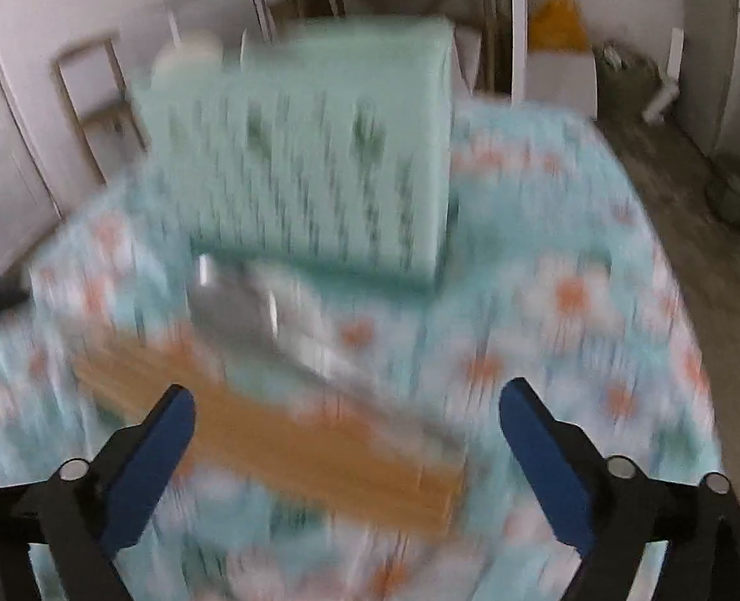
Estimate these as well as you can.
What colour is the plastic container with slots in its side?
The container is pale mint green.
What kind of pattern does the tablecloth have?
The tablecloth has a floral pattern.
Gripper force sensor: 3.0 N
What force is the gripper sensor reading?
The gripper force sensor reads 3.0 N.
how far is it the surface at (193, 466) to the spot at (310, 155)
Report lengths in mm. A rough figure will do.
161
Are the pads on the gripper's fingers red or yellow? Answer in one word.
Blue.
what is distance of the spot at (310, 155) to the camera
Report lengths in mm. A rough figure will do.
183
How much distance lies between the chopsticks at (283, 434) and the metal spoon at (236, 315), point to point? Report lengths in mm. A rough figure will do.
81
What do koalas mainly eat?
Koalas mainly eat eucalyptus leaves.
